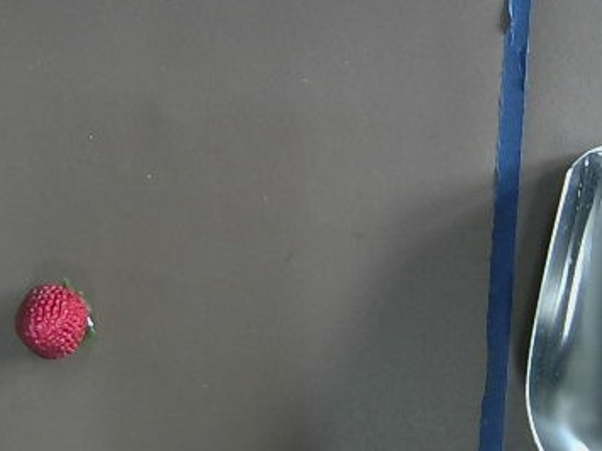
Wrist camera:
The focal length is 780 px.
Would you mind estimating how wide the strawberry is (centimetres)? Answer in a sentence.
It's about 3cm across.
Camera-to-strawberry range (centimetres)? Tell me briefly.
Roughly 33cm.
